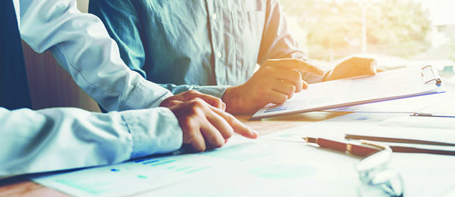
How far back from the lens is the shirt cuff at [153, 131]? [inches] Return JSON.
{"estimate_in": 25.2}
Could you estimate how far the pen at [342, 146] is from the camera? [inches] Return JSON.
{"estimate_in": 25.2}
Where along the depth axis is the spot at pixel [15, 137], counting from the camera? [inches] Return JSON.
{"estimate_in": 22.5}
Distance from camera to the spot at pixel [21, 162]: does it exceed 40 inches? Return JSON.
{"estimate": false}
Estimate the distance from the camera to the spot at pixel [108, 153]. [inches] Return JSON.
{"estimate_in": 24.1}
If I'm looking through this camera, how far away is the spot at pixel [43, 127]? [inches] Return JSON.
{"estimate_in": 23.4}
